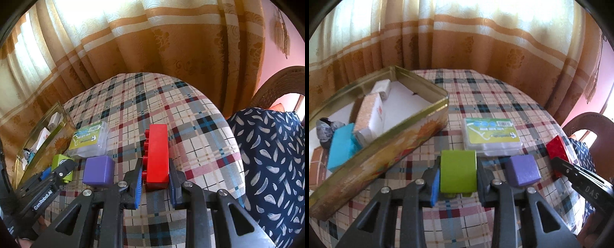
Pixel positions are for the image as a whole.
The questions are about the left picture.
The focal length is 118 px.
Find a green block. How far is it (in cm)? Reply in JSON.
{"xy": [58, 159], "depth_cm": 13.5}
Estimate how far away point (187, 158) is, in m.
0.121
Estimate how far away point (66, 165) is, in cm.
13.6
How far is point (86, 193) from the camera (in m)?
0.061
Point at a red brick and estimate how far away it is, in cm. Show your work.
Position in the image: (157, 152)
Edge pixels: (142, 156), (168, 156)
Span in pixels = 168 - 142 = 26 px
True span: about 2.4 cm
Depth = focal length * true span / span in pixels = 118 * 2.4 / 26 = 10.9 cm
